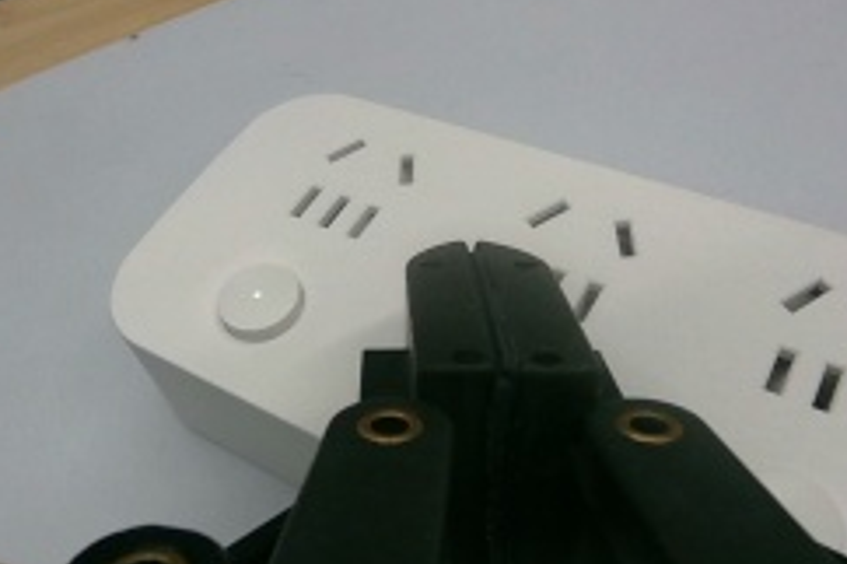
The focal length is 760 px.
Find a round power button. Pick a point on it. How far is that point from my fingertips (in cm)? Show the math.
Where the fingertips would meet: pixel (484, 357), depth ≈ 11.2 cm
Round power button: pixel (257, 299), depth ≈ 13.0 cm
Forward = object depth − fingertip depth = 13.0 − 11.2 = 1.8 cm
Right of the fingertips ≈ -3.7 cm
Down from the fingertips ≈ -1.0 cm
Distance = √(forward² + right² + down²) = √(1.8² + (-3.7)² + (-1.0)²) = 4.2 cm
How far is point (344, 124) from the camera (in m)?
0.15
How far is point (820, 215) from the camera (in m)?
0.16
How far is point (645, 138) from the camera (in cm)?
18.1
